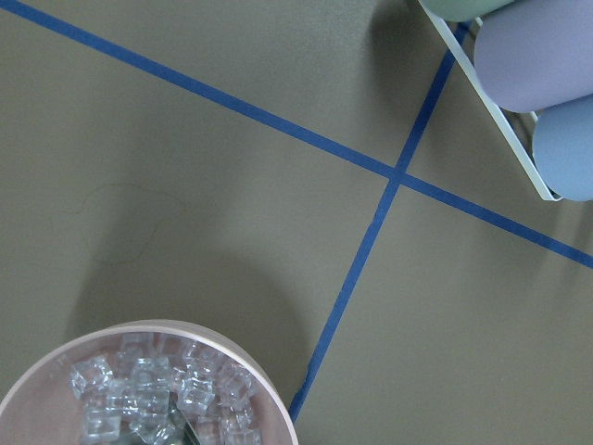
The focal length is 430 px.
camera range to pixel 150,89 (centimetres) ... 34.2
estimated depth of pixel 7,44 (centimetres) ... 33.2
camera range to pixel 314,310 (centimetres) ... 36.6
